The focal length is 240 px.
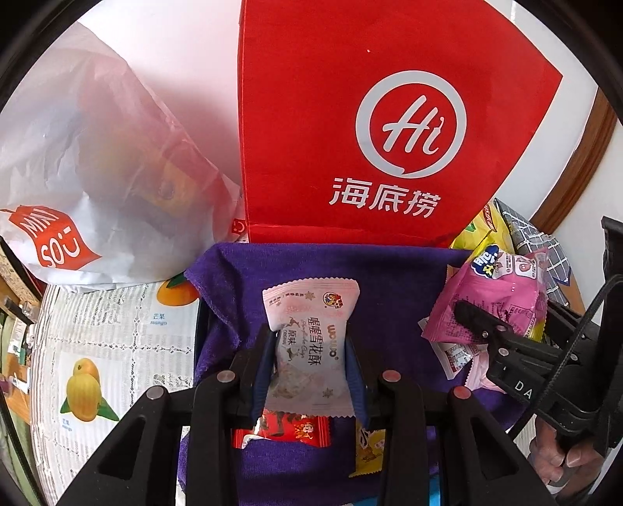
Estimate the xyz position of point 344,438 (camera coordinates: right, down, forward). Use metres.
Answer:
(0.028, 0.129, 0.150)

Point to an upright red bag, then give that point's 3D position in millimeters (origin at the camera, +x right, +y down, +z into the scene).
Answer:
(370, 116), at (39, -95, 121)

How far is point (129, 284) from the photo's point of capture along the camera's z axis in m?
0.187

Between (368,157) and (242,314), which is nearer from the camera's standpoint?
(368,157)

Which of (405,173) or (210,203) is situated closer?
(405,173)

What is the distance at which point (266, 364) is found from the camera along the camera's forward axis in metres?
0.088

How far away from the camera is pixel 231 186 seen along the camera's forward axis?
243 mm

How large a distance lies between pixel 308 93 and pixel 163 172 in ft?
0.362

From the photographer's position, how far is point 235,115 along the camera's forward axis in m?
0.202

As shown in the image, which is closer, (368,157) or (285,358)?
(285,358)

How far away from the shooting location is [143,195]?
0.410ft

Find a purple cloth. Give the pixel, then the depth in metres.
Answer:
[241,280], 0.209 metres

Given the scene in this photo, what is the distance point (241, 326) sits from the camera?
18.9cm

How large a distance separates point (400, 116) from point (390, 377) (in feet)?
0.475

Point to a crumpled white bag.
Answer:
(97,175)

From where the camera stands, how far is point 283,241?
0.696ft

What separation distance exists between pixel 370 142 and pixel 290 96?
0.197ft

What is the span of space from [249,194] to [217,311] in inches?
3.60

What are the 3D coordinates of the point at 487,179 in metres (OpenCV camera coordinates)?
(0.158, -0.080, 0.155)

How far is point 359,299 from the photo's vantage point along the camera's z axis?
0.222 meters
